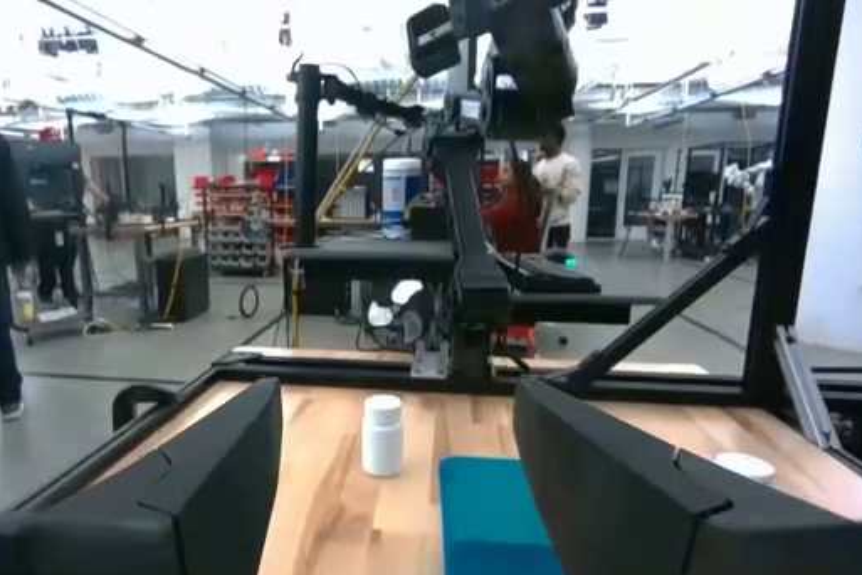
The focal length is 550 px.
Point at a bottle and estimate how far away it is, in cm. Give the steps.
Location: (382, 422)
Endpoints: (382, 395), (382, 476)
Span in pixels = 476 - 395 = 81 px
Physical span ≈ 7.4 cm
Distance from the camera = focal length * physical span / span in pixels = 550 * 7.4 / 81 = 50.2 cm
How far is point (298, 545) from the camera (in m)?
0.412
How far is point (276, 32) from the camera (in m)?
4.557
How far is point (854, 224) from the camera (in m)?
3.314
